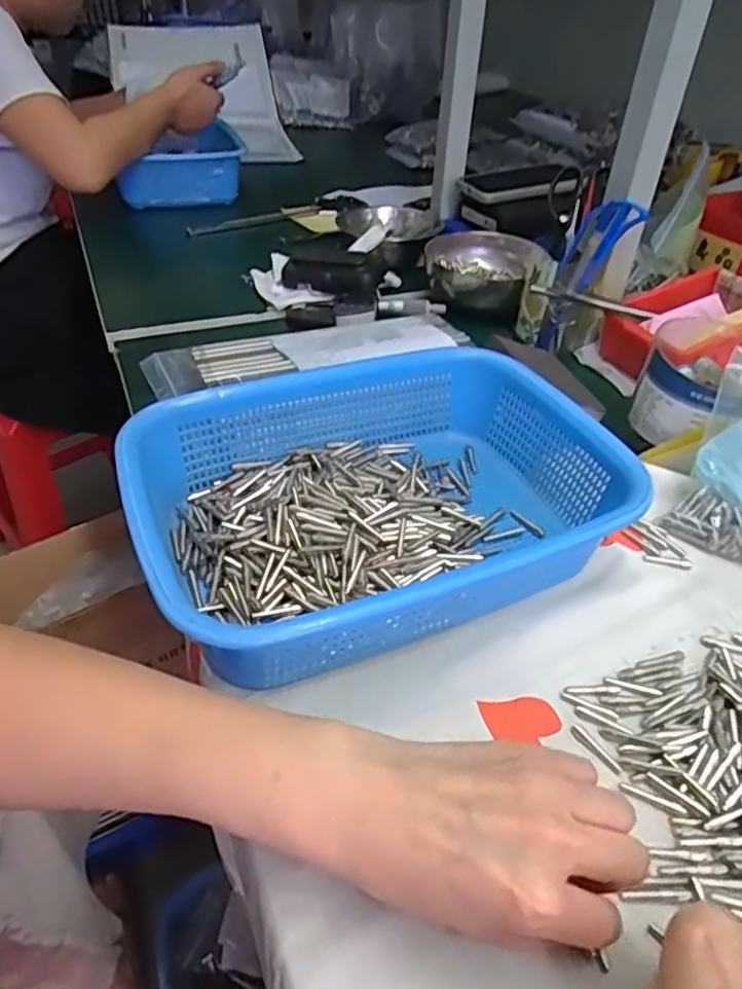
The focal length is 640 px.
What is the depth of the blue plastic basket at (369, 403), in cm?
40.4
